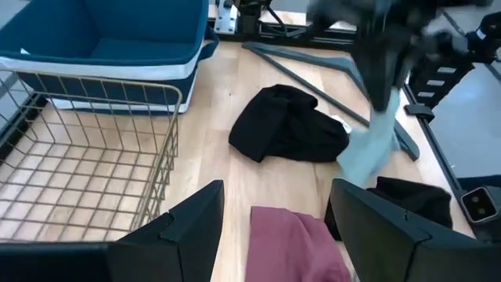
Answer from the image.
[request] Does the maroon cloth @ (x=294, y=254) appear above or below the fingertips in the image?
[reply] below
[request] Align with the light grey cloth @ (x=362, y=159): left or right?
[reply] right
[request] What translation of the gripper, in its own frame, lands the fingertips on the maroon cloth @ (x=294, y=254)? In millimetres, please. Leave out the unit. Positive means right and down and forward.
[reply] +44, +191, +161
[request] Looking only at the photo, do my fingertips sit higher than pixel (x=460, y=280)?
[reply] yes
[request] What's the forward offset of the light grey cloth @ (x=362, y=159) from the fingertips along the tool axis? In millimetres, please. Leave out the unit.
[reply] 223
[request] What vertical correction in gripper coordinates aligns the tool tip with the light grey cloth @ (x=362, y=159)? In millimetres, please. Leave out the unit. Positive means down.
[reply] +84
